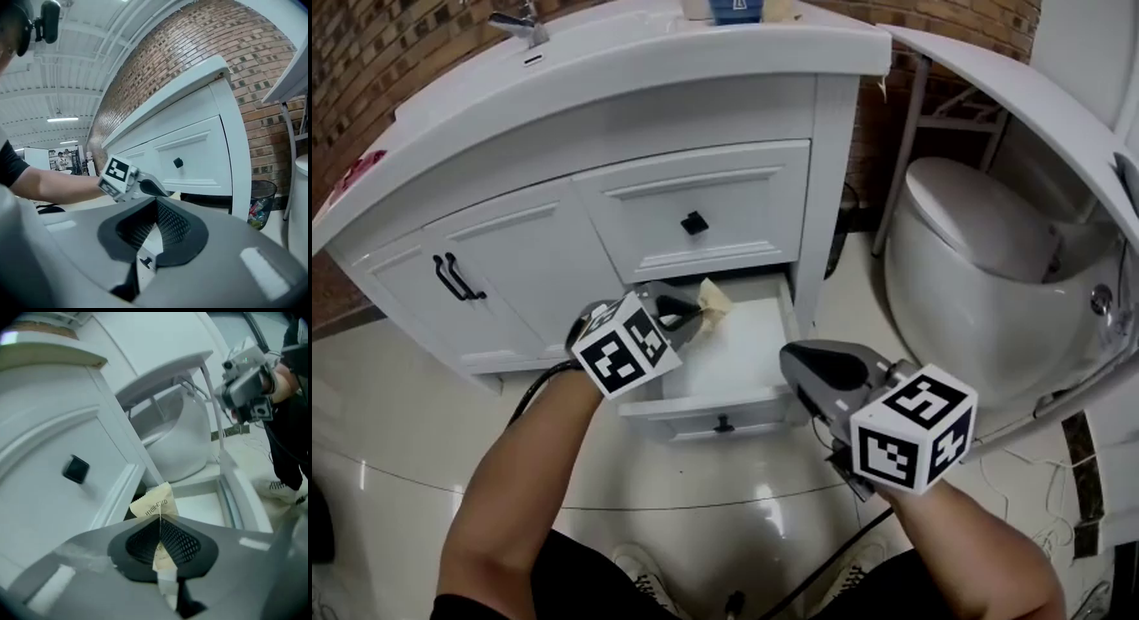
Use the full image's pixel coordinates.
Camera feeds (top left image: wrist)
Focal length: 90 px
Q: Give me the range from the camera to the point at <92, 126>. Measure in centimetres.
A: 340.7
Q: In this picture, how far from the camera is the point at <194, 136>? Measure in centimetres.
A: 25.2
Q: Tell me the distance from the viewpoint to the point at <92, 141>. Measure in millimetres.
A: 3699
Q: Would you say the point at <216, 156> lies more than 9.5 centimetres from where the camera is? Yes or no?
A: Yes.
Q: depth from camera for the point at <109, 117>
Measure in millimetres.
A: 1916
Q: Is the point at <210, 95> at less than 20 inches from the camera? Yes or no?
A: Yes.
